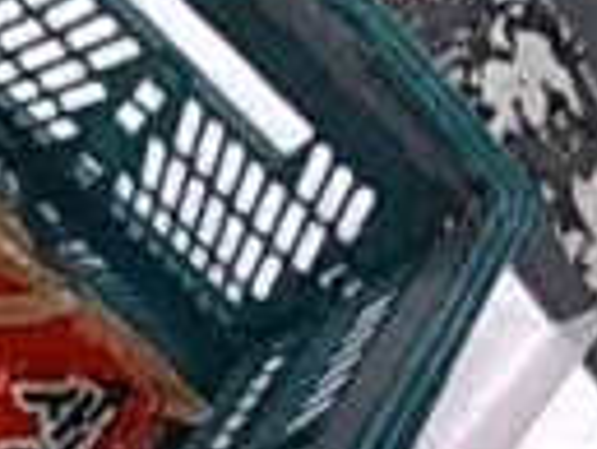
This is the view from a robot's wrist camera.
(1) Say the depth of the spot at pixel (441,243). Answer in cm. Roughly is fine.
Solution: It's roughly 29 cm from the lens.
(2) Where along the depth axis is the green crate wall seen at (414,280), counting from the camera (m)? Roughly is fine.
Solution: Depth: 0.28 m.
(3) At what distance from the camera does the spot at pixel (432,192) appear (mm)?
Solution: The depth is 291 mm.
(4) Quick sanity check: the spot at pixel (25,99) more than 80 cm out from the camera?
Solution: Nope.
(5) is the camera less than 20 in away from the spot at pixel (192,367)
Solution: Yep.
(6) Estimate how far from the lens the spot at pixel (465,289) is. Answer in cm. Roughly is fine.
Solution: I'd say 26 cm.
